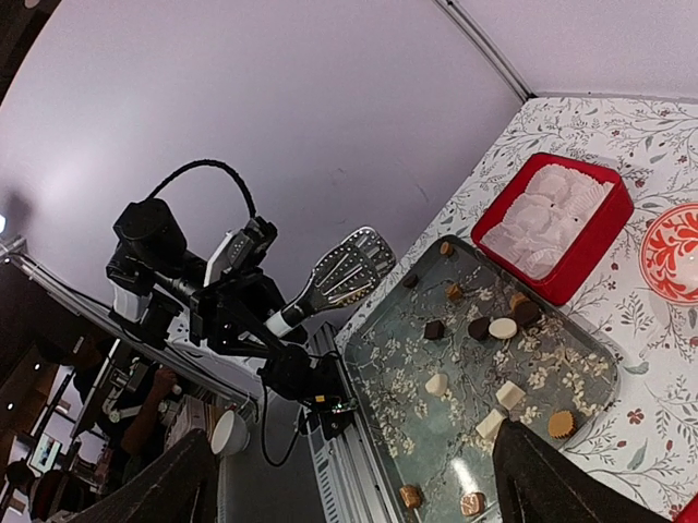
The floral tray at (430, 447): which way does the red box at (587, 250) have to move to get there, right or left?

left

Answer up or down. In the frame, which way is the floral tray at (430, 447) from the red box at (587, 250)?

down

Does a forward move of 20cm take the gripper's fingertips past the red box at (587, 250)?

no

